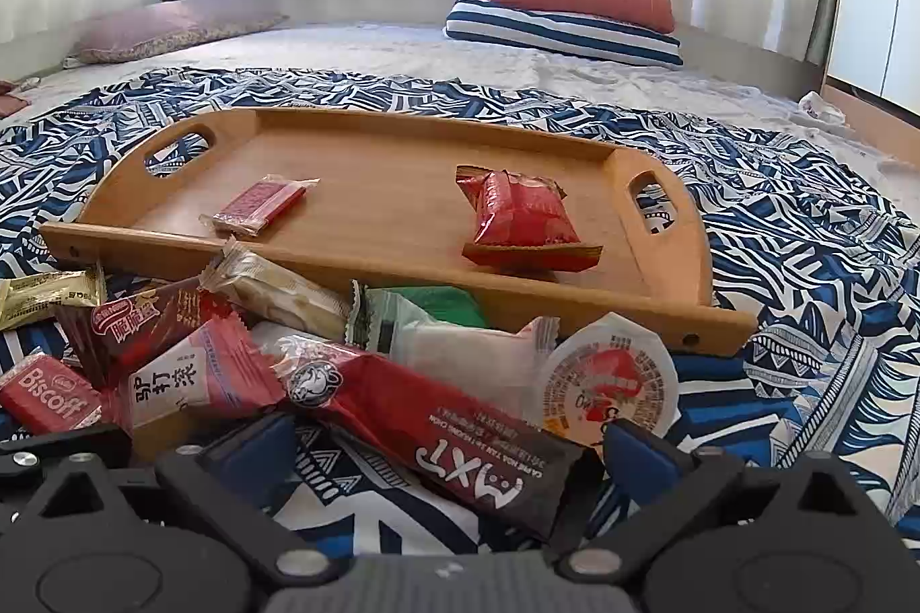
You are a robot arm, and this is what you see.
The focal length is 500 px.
Question: Estimate the red foil snack bag @ (499,465)'s real width, not how big it looks in the image. Use centimetres.
Answer: Best guess: 2.8 centimeters.

Question: If I'm looking through this camera, how far away is the red foil snack bag @ (499,465) in centimetres?
Answer: Around 13.8 centimeters.

Question: Camera distance of the blue-and-white geometric-patterned sheet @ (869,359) in centimetres?
Answer: The depth is 21.1 centimeters.

